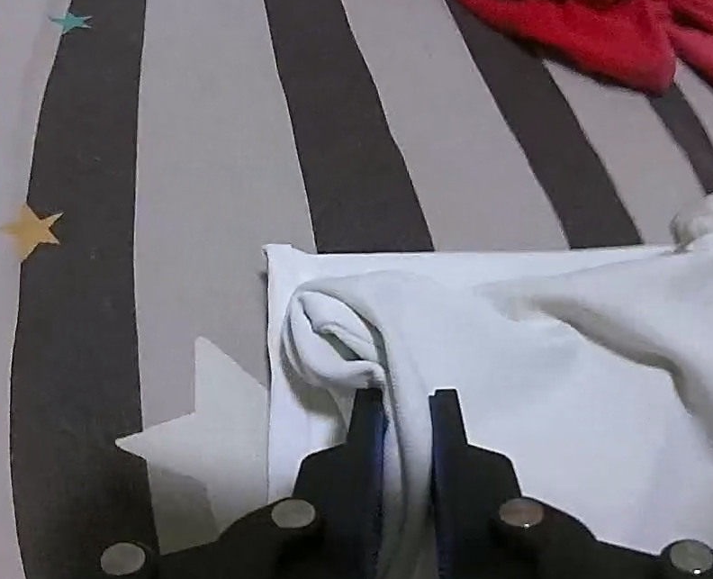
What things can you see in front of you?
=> white cloth, red cloth, striped sheet with stars
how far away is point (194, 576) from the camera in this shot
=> Looks like 0.069 meters.
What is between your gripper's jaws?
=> a fold of white fabric
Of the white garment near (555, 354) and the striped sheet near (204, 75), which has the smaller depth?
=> The white garment is closer to the camera.
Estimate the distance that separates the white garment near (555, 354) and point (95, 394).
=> 0.138 meters
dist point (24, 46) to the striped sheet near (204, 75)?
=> Roughly 0.092 meters in a straight line.
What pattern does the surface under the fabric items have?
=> dark and light stripes with stars
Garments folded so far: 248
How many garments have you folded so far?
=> 248 garments
